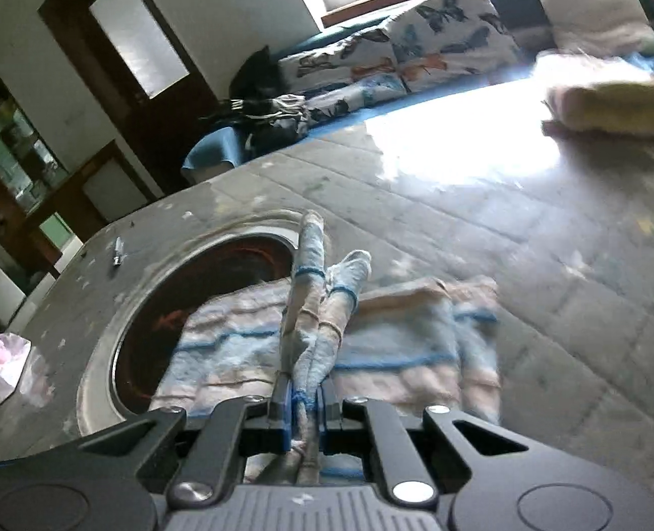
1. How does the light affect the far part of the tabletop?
It creates a bright, washed-out glare
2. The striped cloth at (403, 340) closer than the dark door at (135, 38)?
Yes.
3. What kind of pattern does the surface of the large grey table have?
It has a grid of lines forming tile-like or quilted squares.
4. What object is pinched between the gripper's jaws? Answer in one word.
Cloth
